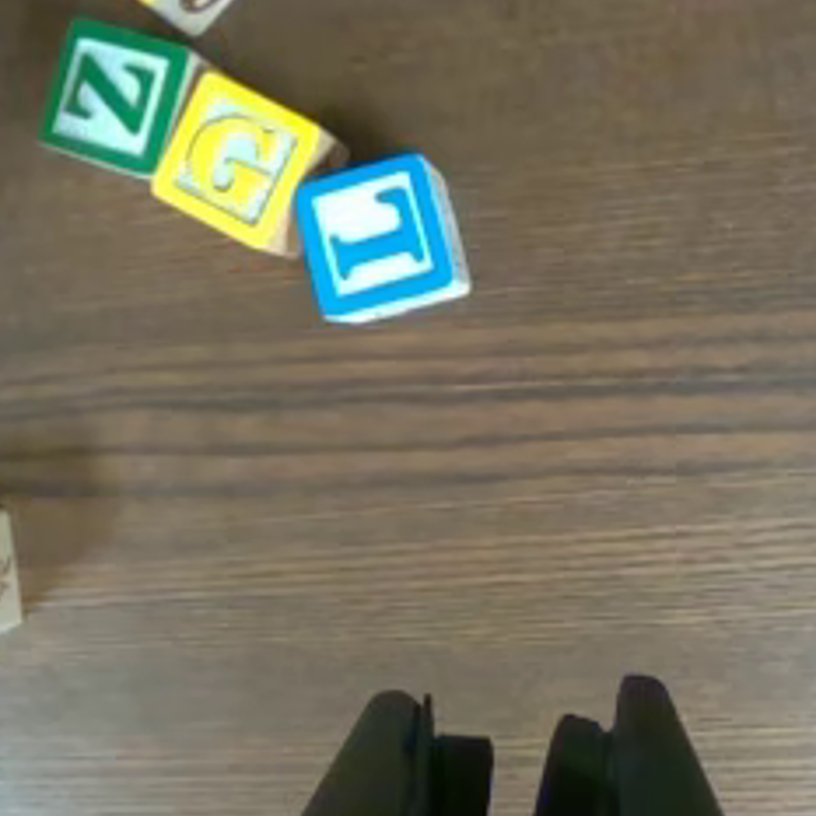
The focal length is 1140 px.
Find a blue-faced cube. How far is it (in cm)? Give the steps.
Position in the image: (376, 222)
Edges: (309, 260), (454, 220)
Span in pixels = √((454 - 309)² + (260 - 220)²) = 150 px
Actual span ≈ 3.3 cm
Distance from the camera = focal length · actual span / span in pixels = 1140 · 3.3 / 150 = 25.1 cm
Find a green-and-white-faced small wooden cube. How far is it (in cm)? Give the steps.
Position in the image: (127, 75)
Edges: (101, 163), (143, 36)
Span in pixels = √((143 - 101)² + (163 - 36)²) = 134 px
Actual span ≈ 3.0 cm
Distance from the camera = focal length · actual span / span in pixels = 1140 · 3.0 / 134 = 25.5 cm
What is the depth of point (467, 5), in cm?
27.6
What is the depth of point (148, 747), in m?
0.287
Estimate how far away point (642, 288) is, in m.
0.270
